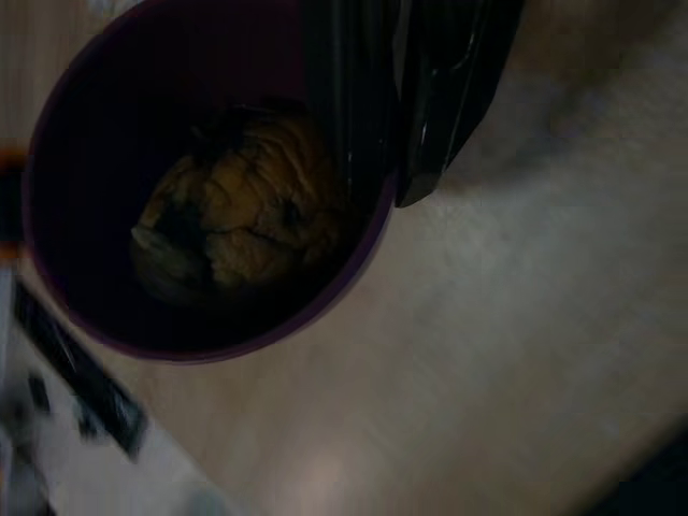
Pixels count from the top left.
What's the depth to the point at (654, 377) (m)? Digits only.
0.207
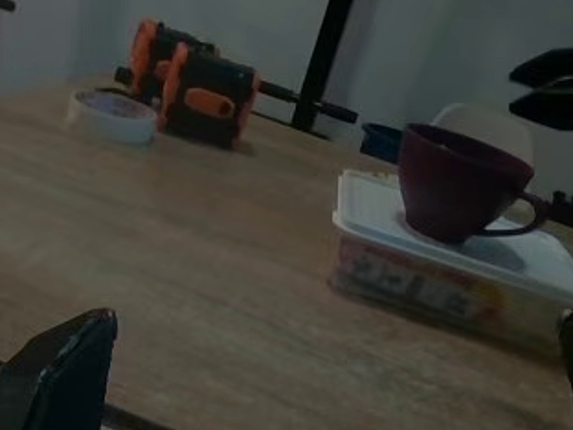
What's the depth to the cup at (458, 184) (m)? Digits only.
0.483
